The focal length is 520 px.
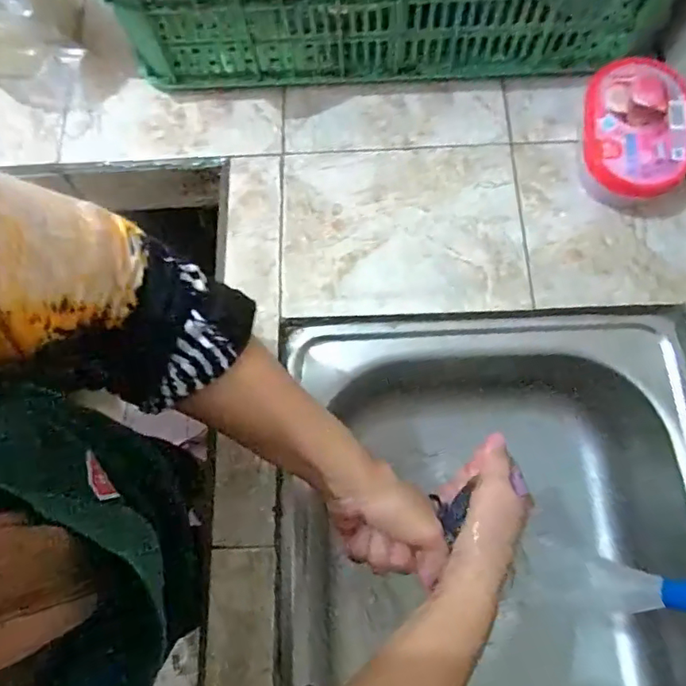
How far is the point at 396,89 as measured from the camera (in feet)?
1.94

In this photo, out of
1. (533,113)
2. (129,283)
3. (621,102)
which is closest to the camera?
(129,283)

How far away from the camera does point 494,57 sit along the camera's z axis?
57.6cm

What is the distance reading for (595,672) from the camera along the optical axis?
21.42 inches

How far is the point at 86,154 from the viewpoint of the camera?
58.5 centimetres

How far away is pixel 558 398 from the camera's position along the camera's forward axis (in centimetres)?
56.0

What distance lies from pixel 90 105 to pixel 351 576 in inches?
23.56

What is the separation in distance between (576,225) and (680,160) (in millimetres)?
110

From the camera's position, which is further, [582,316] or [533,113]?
[533,113]

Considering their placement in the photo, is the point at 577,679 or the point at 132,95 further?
the point at 132,95

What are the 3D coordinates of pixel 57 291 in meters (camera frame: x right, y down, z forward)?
(-0.149, -0.027, 0.277)

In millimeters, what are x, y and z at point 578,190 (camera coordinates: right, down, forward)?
(246, -160, 540)

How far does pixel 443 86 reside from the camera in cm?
58.9

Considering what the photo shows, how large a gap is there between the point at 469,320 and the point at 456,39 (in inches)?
11.83

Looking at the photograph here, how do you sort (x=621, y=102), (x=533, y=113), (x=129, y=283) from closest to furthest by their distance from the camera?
(x=129, y=283)
(x=621, y=102)
(x=533, y=113)

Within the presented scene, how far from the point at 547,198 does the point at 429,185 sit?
12.5 centimetres

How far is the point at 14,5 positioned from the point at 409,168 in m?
0.42

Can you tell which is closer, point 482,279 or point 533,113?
point 482,279

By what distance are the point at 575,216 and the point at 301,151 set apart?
30.0 cm

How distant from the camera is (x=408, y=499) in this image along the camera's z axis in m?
0.40

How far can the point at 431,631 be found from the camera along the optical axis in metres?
0.34

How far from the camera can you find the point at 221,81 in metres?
0.59

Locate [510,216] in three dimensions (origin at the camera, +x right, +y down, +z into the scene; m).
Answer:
(0.175, -0.132, 0.539)
